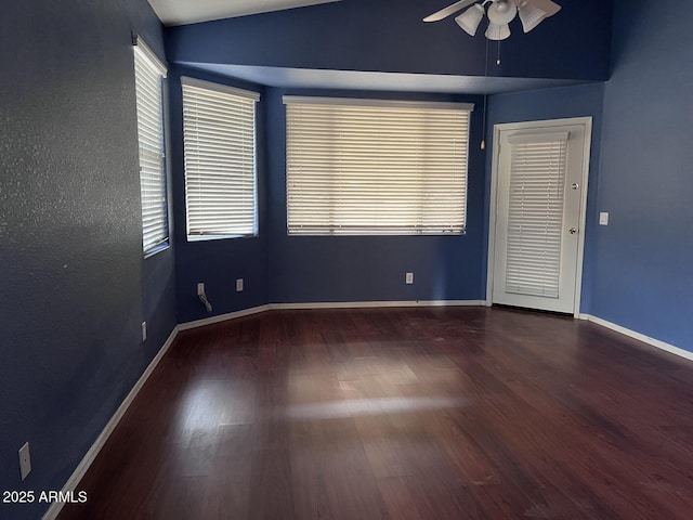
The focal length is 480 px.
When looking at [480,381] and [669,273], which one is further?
[669,273]

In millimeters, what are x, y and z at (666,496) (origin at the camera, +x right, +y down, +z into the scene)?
(1369, 1012, 2057)

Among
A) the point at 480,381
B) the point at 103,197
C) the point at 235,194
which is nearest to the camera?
the point at 103,197

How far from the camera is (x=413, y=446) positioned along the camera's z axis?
2422mm

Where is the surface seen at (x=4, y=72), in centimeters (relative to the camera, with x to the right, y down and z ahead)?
(-109, -60, 153)

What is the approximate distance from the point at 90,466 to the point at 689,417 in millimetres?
3213

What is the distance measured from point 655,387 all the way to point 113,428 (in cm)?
337

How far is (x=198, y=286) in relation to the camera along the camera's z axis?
174 inches

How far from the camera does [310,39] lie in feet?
13.5

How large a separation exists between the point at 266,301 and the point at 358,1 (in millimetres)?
3010

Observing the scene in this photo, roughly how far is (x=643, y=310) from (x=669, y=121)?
1.59 m

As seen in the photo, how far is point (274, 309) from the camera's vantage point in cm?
517

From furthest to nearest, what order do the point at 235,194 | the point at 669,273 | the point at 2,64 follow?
the point at 235,194 > the point at 669,273 > the point at 2,64

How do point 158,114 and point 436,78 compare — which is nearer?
point 158,114

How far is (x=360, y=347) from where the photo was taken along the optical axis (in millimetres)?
3977

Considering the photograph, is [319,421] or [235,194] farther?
[235,194]

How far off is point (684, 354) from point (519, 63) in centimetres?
283

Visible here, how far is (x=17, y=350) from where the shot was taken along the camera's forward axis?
1607mm

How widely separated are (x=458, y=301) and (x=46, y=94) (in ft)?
14.9

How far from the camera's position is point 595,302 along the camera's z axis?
482 cm

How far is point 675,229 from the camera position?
3855mm

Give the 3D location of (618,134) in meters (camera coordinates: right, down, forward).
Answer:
(2.52, -1.16, 4.45)

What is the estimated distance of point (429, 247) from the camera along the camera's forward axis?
17.7 ft
